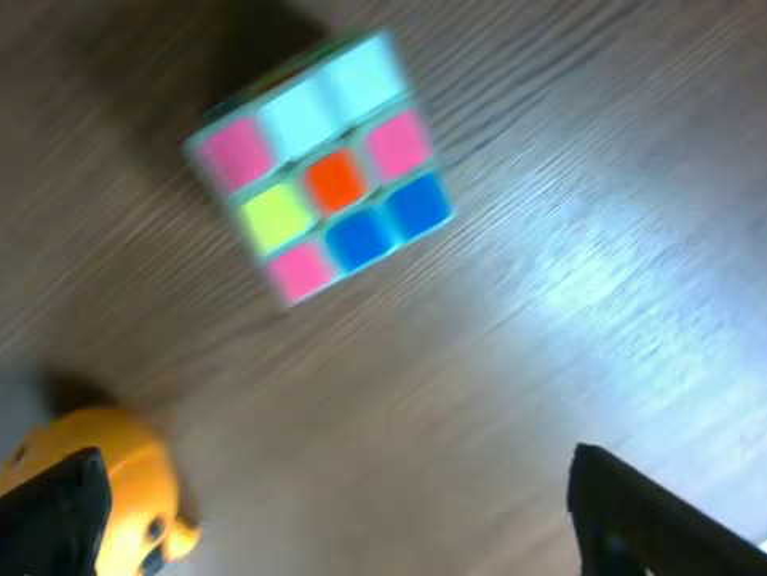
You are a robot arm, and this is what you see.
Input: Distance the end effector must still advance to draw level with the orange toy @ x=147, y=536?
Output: 6.3 cm.
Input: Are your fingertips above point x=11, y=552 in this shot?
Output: Yes.
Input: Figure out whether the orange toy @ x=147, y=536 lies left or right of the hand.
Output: Left.
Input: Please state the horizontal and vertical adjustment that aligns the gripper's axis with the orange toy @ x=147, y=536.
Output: Left: 6.6 cm, down: 9.2 cm.
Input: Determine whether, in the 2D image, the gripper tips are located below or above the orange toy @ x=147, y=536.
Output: Above.
